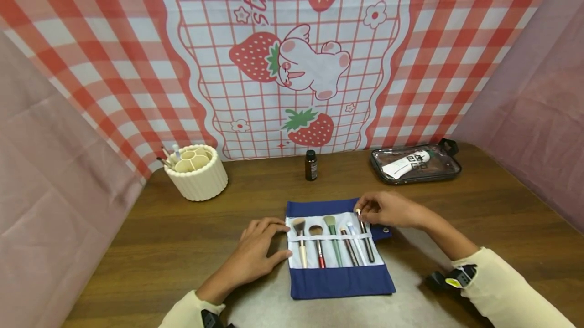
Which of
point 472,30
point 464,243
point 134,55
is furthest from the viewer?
point 472,30

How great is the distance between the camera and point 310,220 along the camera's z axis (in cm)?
50.2

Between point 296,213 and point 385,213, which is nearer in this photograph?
point 385,213

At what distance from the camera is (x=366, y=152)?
710 mm

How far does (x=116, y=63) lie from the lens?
0.442 meters

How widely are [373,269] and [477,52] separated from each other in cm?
58.6

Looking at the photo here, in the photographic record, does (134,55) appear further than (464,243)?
Yes

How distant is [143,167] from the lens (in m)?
0.609

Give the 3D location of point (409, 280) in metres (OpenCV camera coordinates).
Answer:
(0.218, 0.241, 0.408)

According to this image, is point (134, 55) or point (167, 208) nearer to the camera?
point (134, 55)

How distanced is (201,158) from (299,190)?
0.860 feet

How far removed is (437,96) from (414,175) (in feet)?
0.816

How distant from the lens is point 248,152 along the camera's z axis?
670 mm

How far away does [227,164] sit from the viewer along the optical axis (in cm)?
69.1

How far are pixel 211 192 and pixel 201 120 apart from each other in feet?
0.676

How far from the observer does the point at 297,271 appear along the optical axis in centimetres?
41.8

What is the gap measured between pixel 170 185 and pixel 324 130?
18.27 inches

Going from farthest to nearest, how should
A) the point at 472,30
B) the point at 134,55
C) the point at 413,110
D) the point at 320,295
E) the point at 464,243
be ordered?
the point at 413,110
the point at 472,30
the point at 134,55
the point at 320,295
the point at 464,243

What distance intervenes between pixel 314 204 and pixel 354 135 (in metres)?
0.281

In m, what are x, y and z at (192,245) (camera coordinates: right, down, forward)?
(-0.215, 0.198, 0.477)

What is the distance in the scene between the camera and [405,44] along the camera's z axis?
18.84 inches

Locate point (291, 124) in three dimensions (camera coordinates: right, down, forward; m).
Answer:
(0.000, -0.116, 0.589)

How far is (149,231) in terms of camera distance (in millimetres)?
503
